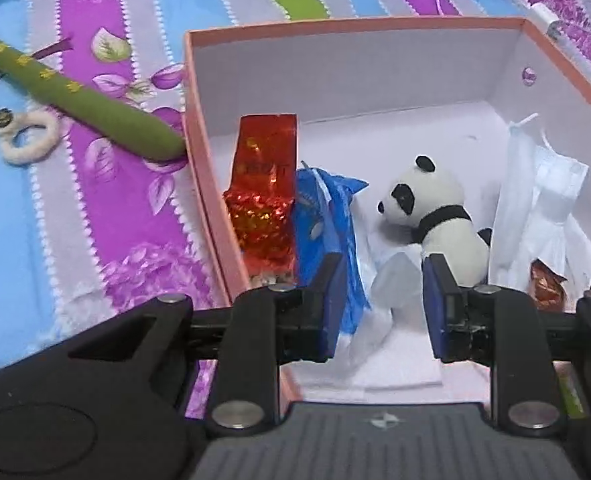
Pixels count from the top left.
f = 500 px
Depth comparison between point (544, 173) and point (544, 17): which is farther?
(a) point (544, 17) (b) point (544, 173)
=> (a)
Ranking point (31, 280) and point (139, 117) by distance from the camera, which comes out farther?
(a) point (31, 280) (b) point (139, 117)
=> (b)
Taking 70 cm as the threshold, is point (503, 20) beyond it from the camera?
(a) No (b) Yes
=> (a)
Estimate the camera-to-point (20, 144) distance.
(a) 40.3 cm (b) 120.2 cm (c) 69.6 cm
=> (a)
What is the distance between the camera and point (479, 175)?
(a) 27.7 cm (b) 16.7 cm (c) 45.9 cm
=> (c)
